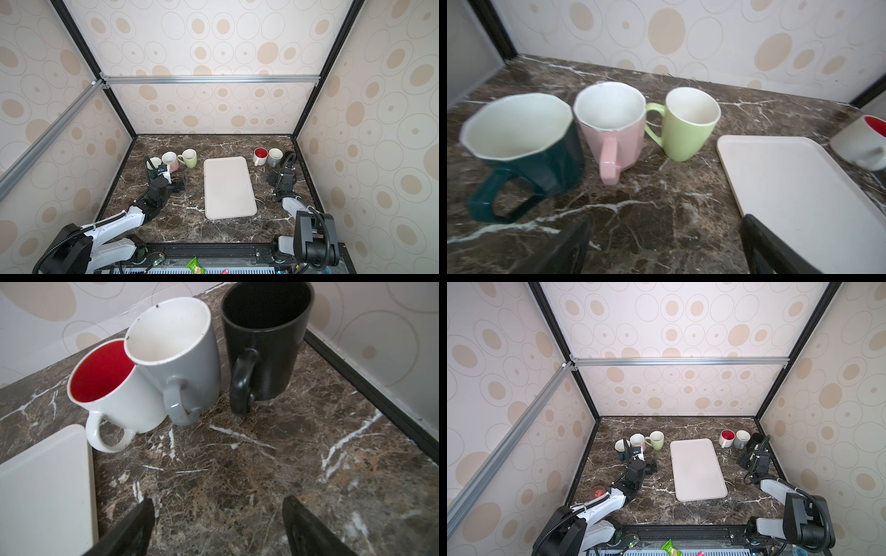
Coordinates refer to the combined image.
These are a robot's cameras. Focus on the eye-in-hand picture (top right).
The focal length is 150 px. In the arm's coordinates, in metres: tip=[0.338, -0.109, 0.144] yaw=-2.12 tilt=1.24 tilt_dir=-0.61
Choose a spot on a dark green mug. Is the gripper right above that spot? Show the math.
Dark green mug: pixel (525, 142)
Where the gripper would land: (646, 261)
Offset right in the image ≈ -0.162 m
Offset up in the image ≈ 0.101 m
Image right, in the arm's axes = (cos(yaw), sin(yaw)) = (cos(-2.12), sin(-2.12)) = (-0.522, -0.853)
Image up, in the arm's axes = (-sin(yaw), cos(yaw)) = (0.853, -0.522)
Move = offset right · image right + offset up · image up = -0.162 · (-0.522, -0.853) + 0.101 · (0.853, -0.522) = (0.171, 0.085) m
Target = tip + move = (0.338, -0.109) + (0.171, 0.085) = (0.509, -0.024) m
Length of the move = √(0.171² + 0.085²) = 0.191 m
Lined up (within 0.02 m)? 0.191 ≥ 0.02, so no
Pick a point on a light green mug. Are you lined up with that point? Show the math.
Light green mug: pixel (686, 128)
Where the gripper would land: (646, 261)
Offset right in the image ≈ 0.038 m
Offset up in the image ≈ 0.123 m
Image right, in the arm's axes = (cos(yaw), sin(yaw)) = (cos(-2.12), sin(-2.12)) = (-0.522, -0.853)
Image up, in the arm's axes = (-sin(yaw), cos(yaw)) = (0.853, -0.522)
Move = offset right · image right + offset up · image up = 0.038 · (-0.522, -0.853) + 0.123 · (0.853, -0.522) = (0.085, -0.097) m
Target = tip + move = (0.338, -0.109) + (0.085, -0.097) = (0.423, -0.206) m
Length of the move = √(0.085² + (-0.097)²) = 0.129 m
Lined up (within 0.02 m)? 0.129 ≥ 0.02, so no
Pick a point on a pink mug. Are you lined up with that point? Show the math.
Pink mug: pixel (613, 132)
Where the gripper would land: (646, 261)
Offset right in the image ≈ -0.049 m
Offset up in the image ≈ 0.088 m
Image right, in the arm's axes = (cos(yaw), sin(yaw)) = (cos(-2.12), sin(-2.12)) = (-0.522, -0.853)
Image up, in the arm's axes = (-sin(yaw), cos(yaw)) = (0.853, -0.522)
Move = offset right · image right + offset up · image up = -0.049 · (-0.522, -0.853) + 0.088 · (0.853, -0.522) = (0.101, -0.004) m
Target = tip + move = (0.338, -0.109) + (0.101, -0.004) = (0.439, -0.113) m
Length of the move = √(0.101² + (-0.004)²) = 0.101 m
Lined up (within 0.02 m)? 0.101 ≥ 0.02, so no
